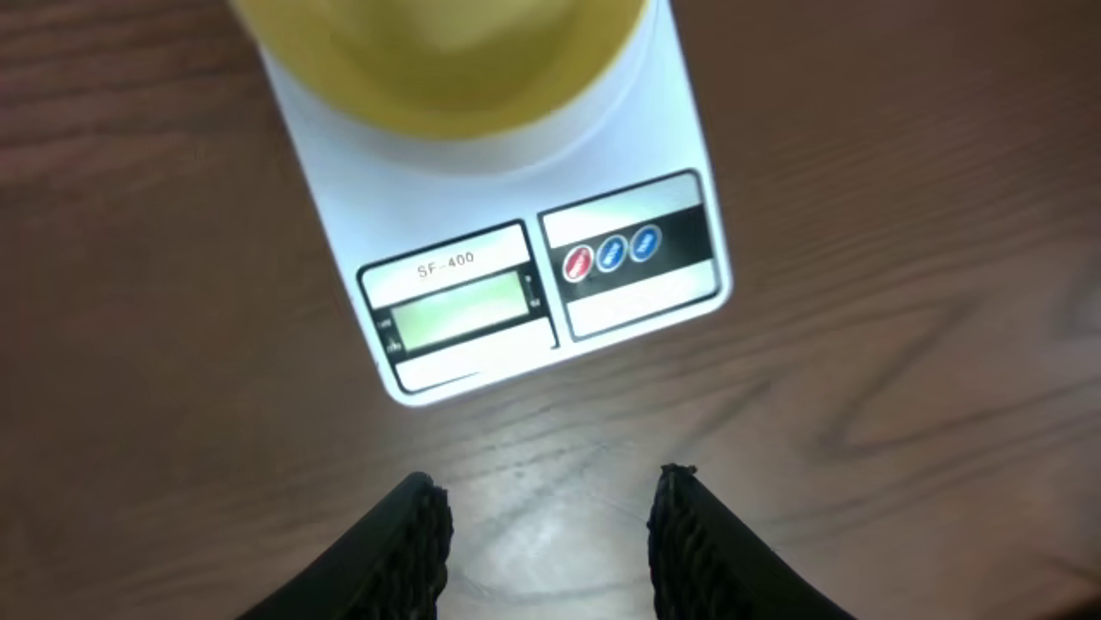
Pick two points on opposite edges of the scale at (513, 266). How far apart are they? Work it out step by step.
Actual size ≈ 15.1 cm
Edges: (327, 234), (703, 140)
Size in pixels = sqrt((703 - 327)^2 + (234 - 140)^2) = 388 px
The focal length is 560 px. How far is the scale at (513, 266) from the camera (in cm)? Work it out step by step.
Distance from the camera = focal length * actual size / size in pixels = 560 * 15.1 / 388 = 21.8 cm
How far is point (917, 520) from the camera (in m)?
0.29
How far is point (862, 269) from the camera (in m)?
0.26
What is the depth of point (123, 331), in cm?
22.5
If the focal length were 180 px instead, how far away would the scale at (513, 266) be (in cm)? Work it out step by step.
Distance from the camera = focal length * actual size / size in pixels = 180 * 15.1 / 388 = 7.0 cm
